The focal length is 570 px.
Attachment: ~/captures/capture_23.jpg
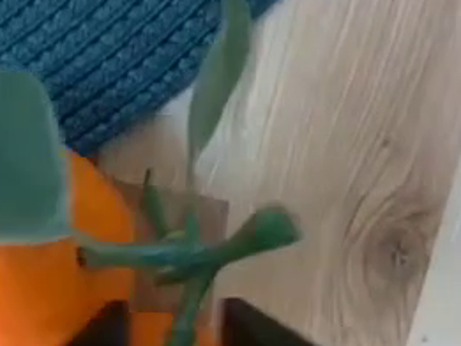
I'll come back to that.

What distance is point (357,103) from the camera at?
0.128 m
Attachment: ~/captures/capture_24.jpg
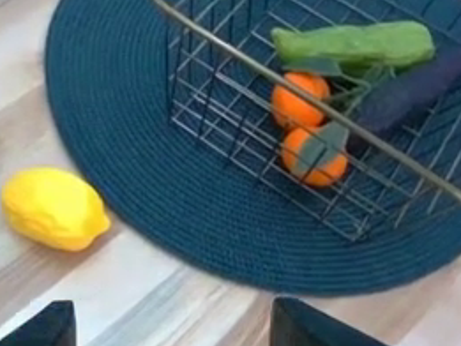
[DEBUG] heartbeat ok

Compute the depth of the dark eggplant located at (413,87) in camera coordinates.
0.462 m
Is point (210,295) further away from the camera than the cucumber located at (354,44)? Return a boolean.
false
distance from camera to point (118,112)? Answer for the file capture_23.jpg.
0.128 m
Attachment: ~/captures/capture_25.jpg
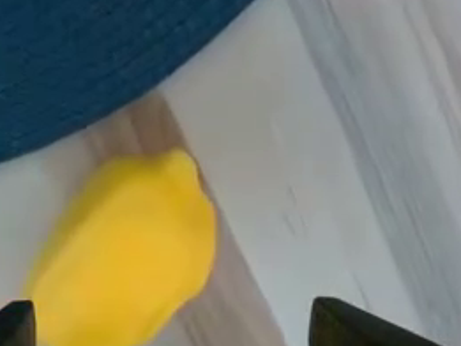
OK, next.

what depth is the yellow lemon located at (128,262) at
0.141 m
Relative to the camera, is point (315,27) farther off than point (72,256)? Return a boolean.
true
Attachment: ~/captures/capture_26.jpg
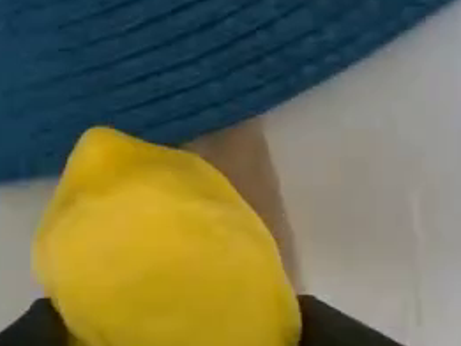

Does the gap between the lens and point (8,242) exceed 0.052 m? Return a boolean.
true
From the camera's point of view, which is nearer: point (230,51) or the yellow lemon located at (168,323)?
the yellow lemon located at (168,323)
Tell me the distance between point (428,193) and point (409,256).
0.014 m
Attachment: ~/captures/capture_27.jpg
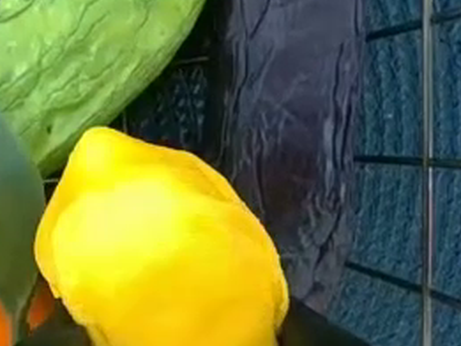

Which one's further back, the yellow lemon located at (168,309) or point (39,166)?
point (39,166)
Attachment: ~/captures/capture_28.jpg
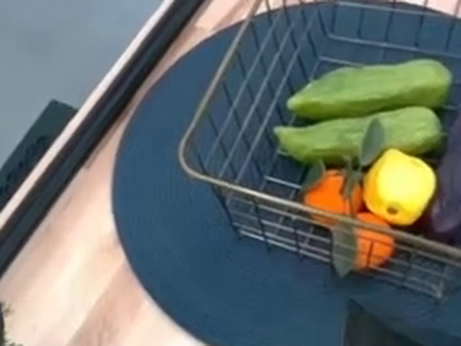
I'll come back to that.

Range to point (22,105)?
1.748 m
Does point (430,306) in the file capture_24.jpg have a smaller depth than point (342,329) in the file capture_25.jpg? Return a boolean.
false
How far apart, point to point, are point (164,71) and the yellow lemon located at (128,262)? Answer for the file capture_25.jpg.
0.061 m
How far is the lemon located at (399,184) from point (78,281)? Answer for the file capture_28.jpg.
0.269 m
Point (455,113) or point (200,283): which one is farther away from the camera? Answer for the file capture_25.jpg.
point (455,113)
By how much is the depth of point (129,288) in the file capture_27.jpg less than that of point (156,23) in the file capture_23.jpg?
0.039 m
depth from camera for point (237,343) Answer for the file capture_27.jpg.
0.089 m
